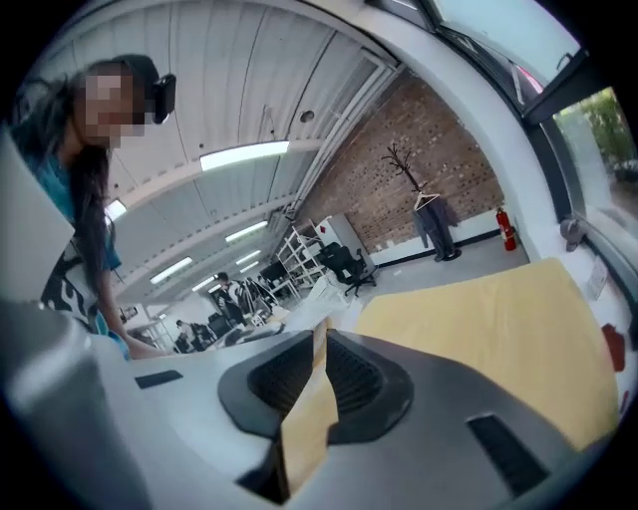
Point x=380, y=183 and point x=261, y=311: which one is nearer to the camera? point x=261, y=311
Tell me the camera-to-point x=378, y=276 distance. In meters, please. 2.82 meters
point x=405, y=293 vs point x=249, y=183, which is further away point x=249, y=183
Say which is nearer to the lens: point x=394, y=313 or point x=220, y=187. point x=394, y=313
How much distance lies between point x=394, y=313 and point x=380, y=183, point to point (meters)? 2.50 meters
